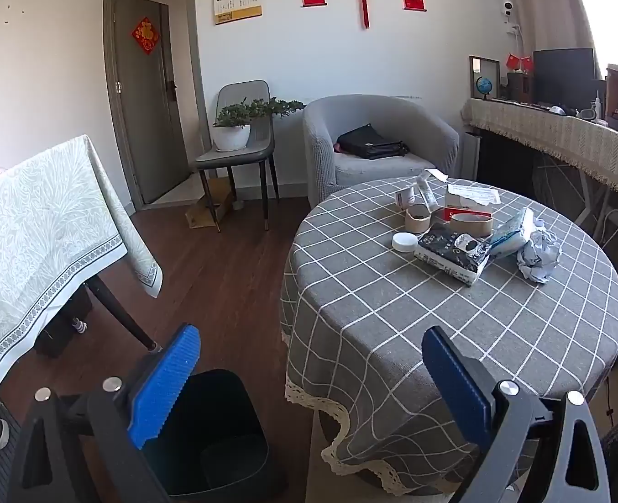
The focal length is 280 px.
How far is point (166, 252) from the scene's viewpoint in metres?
1.430

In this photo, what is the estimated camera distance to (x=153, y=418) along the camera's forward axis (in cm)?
6.5

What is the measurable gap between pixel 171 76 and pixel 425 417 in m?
3.152

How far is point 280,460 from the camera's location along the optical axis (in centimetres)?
53.2

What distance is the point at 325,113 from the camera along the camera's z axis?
1.389 m

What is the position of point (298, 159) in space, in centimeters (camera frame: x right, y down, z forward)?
(-7.0, -59.6, 176.1)

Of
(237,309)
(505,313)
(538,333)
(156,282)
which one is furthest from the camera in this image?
(237,309)

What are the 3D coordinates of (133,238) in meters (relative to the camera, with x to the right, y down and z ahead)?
(-0.413, -0.029, 0.566)

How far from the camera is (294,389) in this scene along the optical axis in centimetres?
29.9

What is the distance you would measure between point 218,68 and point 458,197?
1790 mm

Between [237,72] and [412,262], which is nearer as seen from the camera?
[412,262]

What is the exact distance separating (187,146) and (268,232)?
188.7 cm

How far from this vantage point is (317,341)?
0.250 metres

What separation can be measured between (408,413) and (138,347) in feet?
3.278

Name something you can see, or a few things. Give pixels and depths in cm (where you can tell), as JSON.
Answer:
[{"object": "dark bin", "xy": [215, 429], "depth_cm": 53.4}, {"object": "grey checked cloth", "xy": [425, 310], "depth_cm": 23.0}, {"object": "white lid", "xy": [405, 241], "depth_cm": 31.3}, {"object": "pale patterned cloth", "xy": [23, 237]}, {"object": "black packet", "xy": [453, 251], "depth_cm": 25.8}]

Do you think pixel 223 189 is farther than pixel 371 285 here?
Yes

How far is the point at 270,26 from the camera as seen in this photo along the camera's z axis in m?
1.321

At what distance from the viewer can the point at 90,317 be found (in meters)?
0.979
